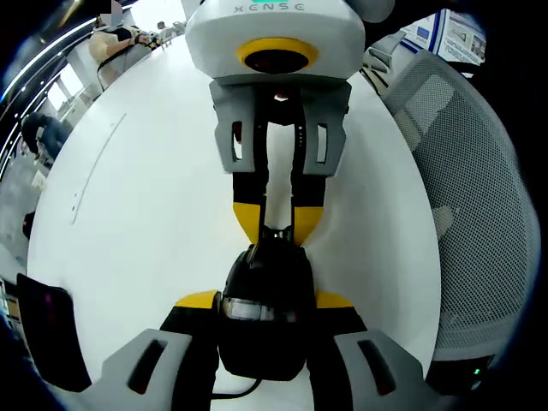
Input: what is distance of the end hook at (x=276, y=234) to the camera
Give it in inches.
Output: 6.7
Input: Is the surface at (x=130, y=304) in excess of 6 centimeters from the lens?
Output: Yes.
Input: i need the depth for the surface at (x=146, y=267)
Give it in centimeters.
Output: 16.0
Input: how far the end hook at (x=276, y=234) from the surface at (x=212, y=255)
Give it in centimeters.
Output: 6.5
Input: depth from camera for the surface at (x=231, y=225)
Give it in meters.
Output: 0.177
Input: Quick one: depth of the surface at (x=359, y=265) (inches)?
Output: 6.3
